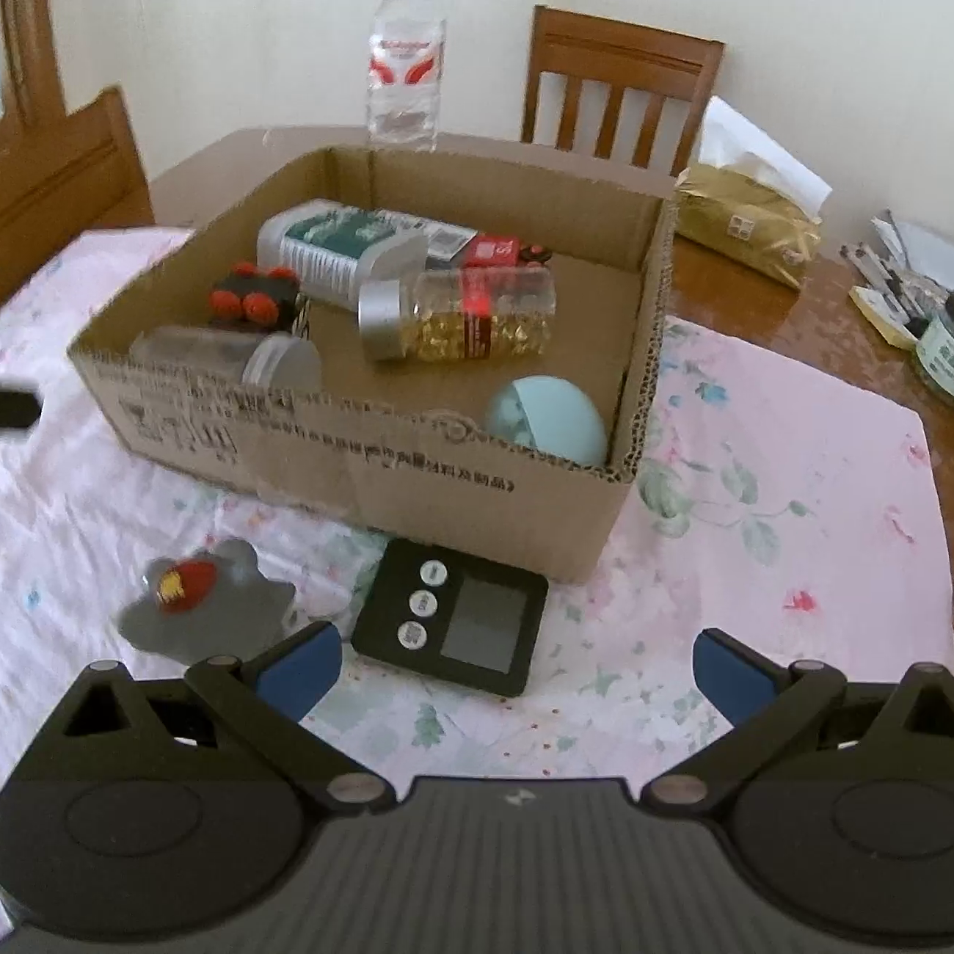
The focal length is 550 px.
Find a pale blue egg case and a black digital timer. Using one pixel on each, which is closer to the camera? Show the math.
Pale blue egg case: pixel (546, 419), depth ~ 22.9 cm
Black digital timer: pixel (458, 624), depth ~ 20.6 cm
Compare the depths: 20.6 < 22.9
Answer: black digital timer
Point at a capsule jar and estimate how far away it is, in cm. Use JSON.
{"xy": [465, 316], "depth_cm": 23.7}
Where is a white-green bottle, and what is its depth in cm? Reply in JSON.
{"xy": [340, 246], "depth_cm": 25.5}
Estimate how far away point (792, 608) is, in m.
0.231
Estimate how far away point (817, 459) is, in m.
0.286
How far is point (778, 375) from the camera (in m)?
0.323
